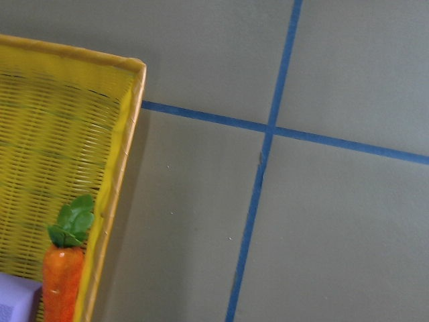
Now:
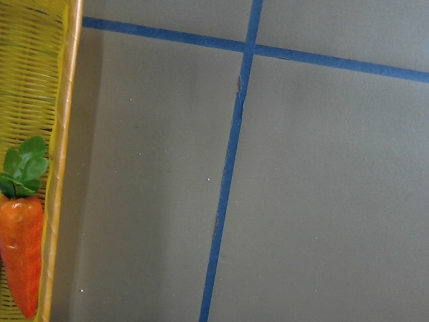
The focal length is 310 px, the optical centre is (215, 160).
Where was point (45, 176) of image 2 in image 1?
[89, 229]
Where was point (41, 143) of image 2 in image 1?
[90, 200]
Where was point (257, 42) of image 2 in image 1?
[276, 125]
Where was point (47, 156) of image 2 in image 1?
[93, 211]
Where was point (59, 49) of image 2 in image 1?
[114, 124]
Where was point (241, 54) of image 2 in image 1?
[263, 133]
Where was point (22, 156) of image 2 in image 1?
[72, 211]
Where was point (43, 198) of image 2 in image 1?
[84, 248]
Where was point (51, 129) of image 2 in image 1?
[98, 188]
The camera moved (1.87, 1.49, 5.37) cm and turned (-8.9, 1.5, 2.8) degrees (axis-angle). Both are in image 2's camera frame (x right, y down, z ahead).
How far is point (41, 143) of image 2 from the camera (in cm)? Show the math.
Match in image 1: (90, 200)
Lens distortion: small
With the camera's turn undone = (90, 200) rotated by (8.9, -1.5, -2.8) degrees = (83, 158)
Parallax in x = 83 - 41 = 42 px
Pixels from centre = 83 - 215 = -132 px
Depth = (focal length × move right - pixels from centre × move ahead) / parallax = (310 × 1.87 - (-132) × 5.37) / 42 = (579.7 - (-708.84)) / 42 = 1288.54 / 42 = 30.7 cm
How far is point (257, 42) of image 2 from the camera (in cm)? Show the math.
Match in image 1: (276, 125)
Lens distortion: small
With the camera's turn undone = (276, 125) rotated by (8.9, -1.5, -2.8) degrees = (266, 72)
Parallax in y = 72 - 42 = 30 px
Pixels from centre = 72 - 160 = -88 px
Depth = (focal length × move down - pixels from centre × move ahead) / parallax = (310 × 1.49 - (-88) × 5.37) / 30 = (461.9 - (-472.56)) / 30 = 934.46 / 30 = 31.1 cm
